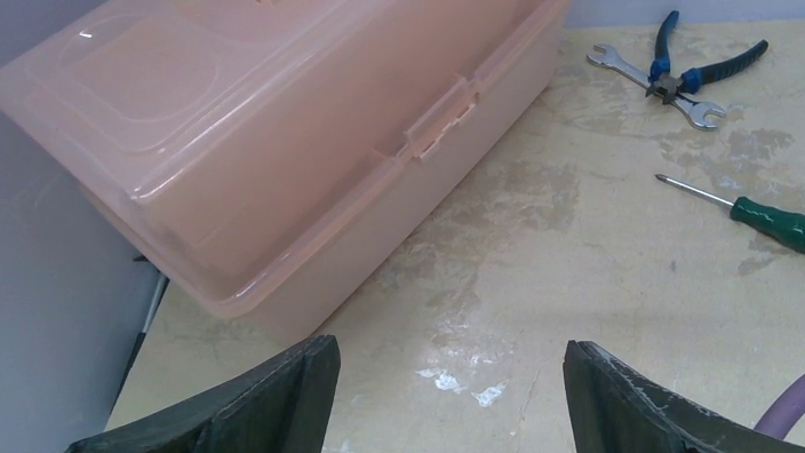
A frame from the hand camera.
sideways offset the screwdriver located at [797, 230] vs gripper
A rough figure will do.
right 27 centimetres
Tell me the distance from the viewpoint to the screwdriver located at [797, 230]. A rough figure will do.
40 centimetres
